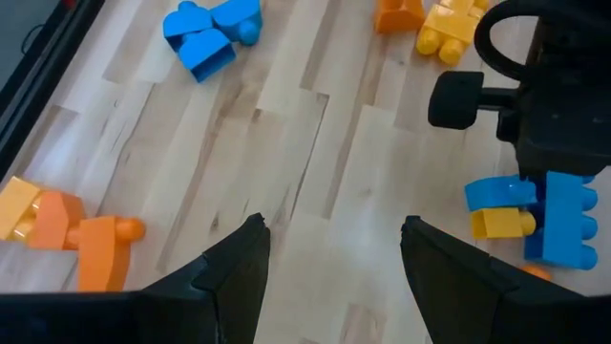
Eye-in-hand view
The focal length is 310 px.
To move the curved orange plastic block at pixel column 60, row 215 off the picture by the shortest route, should it be slid left or right? Return JSON.
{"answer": "left"}

If the camera photo were rotated 360 degrees, which side of the blue block at pixel column 234, row 17 would the small yellow block at pixel column 497, row 223 appear on: right or left? Return JSON.
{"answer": "right"}

If the gripper ignored the item closer to the image's bottom edge, which of the curved orange plastic block at pixel column 60, row 215 or the blue block at pixel column 234, row 17 would it pick? Return JSON.
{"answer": "the blue block"}

Dragging a cursor across the photo from the left edge to the right edge, which would it pass first, the blue block at pixel column 234, row 17 or the small yellow block at pixel column 497, row 223? Return JSON.
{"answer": "the blue block"}

Which of the blue block at pixel column 234, row 17 or the curved orange plastic block at pixel column 60, row 215 has the larger y coordinate if y increases downward in the image? Return JSON.
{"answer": "the curved orange plastic block"}

